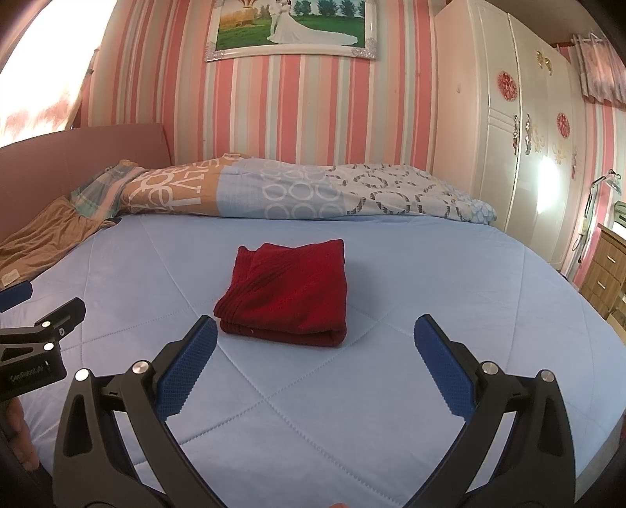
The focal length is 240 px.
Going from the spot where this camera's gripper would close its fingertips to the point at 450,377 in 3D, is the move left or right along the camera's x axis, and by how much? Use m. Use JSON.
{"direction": "right", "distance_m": 0.051}

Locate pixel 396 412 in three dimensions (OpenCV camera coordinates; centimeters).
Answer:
(10.4, 20.2, 23.8)

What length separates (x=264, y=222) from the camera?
86.0 cm

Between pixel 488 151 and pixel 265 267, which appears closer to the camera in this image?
pixel 265 267

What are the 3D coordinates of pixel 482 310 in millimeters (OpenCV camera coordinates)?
(367, 130, 419)

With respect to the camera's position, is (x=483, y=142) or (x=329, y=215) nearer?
(x=329, y=215)

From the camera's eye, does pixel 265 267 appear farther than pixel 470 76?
No

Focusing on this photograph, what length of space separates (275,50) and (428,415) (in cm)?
205.8

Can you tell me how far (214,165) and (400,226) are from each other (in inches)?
33.29

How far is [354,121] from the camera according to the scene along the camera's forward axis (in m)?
1.599

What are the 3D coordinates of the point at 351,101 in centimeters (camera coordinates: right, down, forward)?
(28.2, -110.4, 153.0)

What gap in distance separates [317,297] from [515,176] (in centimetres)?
162.2

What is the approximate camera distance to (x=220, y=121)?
1587 millimetres

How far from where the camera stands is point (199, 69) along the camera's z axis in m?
1.374

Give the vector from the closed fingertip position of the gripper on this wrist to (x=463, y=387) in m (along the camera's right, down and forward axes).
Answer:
(0.051, 0.011, -0.067)

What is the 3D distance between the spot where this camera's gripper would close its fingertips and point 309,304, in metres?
0.240

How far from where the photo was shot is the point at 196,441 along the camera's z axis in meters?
0.183

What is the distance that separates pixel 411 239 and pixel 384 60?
1557 mm

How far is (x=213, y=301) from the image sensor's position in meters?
0.431

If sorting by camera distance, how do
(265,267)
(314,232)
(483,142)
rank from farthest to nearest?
(483,142) > (314,232) > (265,267)

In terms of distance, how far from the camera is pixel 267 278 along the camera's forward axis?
0.408 meters

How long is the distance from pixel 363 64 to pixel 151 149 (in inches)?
68.04

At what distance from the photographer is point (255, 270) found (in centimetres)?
42.3

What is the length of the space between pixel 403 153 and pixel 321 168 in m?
0.938

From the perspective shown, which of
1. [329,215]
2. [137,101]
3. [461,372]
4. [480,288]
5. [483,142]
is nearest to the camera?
[461,372]

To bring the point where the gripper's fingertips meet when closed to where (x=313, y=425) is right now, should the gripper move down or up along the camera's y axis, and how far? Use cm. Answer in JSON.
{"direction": "down", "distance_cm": 16.5}

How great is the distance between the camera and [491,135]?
104.6cm
